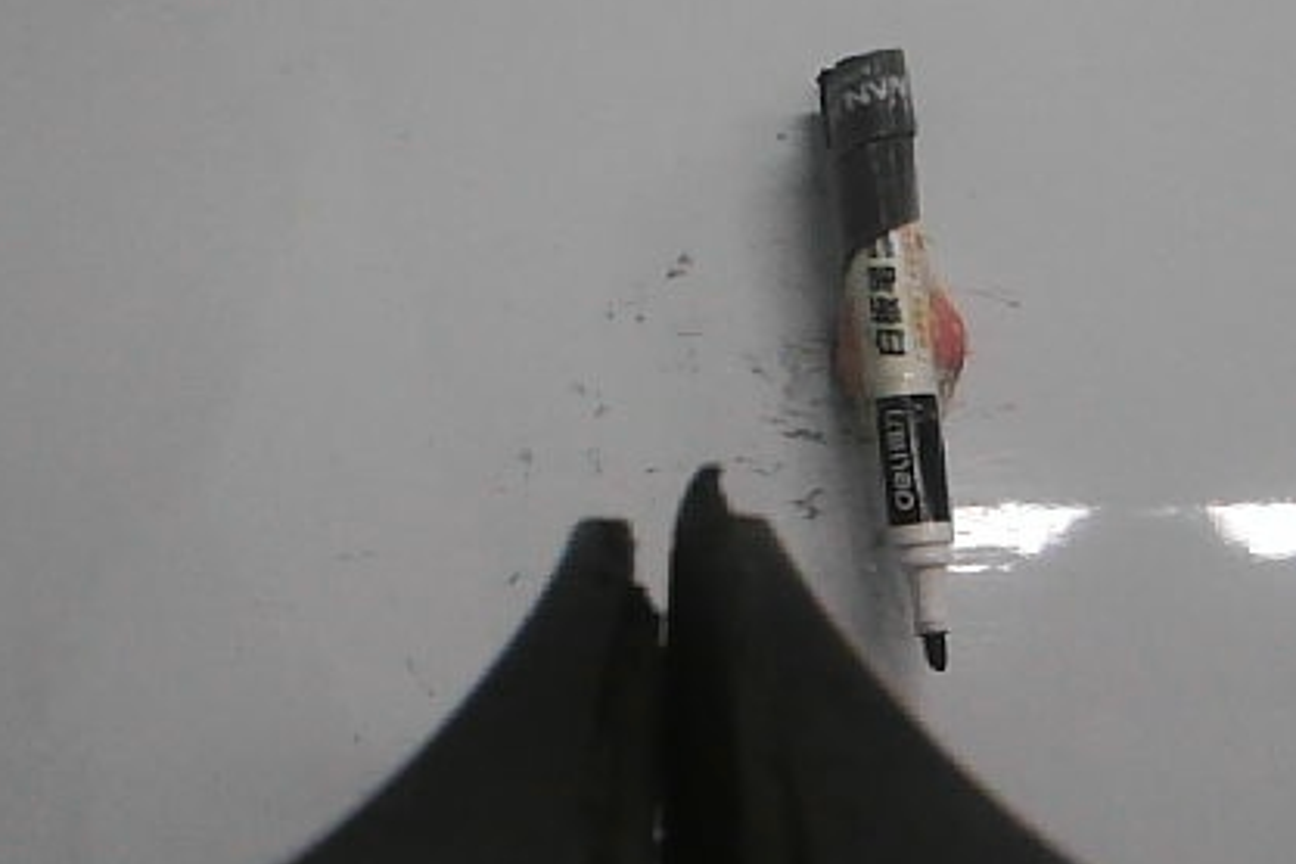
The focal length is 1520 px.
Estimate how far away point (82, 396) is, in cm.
36.8
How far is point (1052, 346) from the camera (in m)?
0.357
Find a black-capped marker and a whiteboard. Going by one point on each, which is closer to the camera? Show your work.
Black-capped marker: pixel (893, 334), depth ≈ 33.3 cm
Whiteboard: pixel (153, 69), depth ≈ 38.6 cm
Depths: 33.3 < 38.6
Closer: black-capped marker
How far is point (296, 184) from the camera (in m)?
0.377
